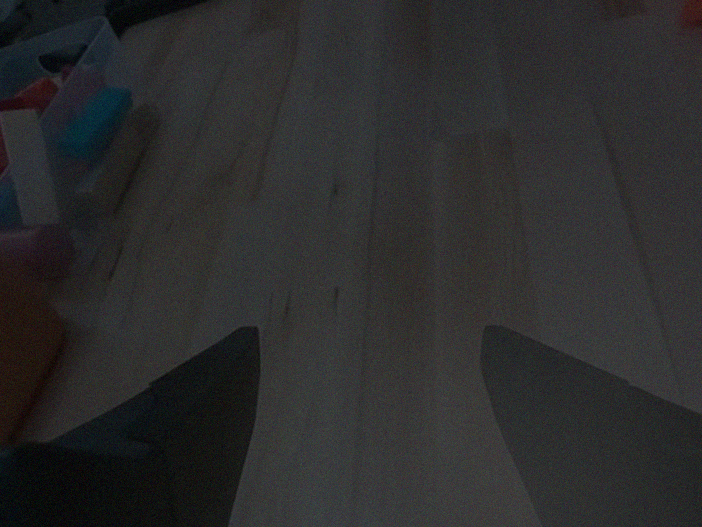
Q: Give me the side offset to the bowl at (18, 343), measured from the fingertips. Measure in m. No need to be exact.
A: 0.18m to the left
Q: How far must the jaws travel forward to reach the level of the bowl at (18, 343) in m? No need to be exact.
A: 0.13m
